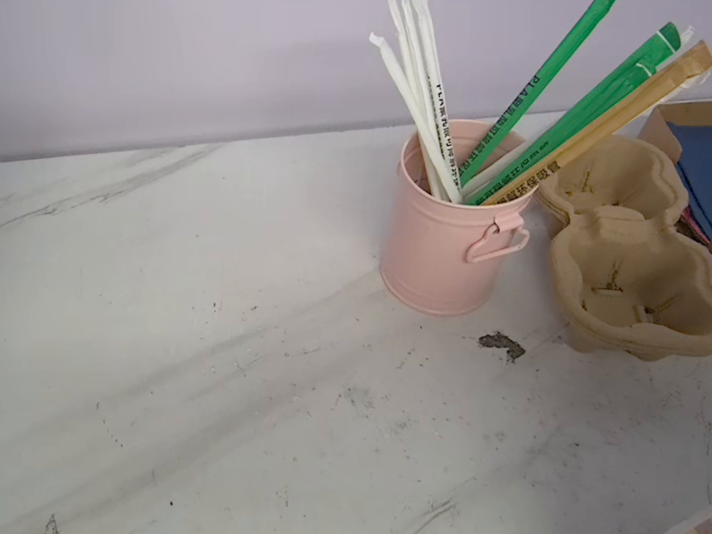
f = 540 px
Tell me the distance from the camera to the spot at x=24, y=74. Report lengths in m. 0.530m
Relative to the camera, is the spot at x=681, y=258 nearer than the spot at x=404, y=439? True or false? false
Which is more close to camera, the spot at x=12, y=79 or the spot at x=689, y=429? the spot at x=689, y=429
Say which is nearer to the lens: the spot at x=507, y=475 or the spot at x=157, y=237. the spot at x=507, y=475
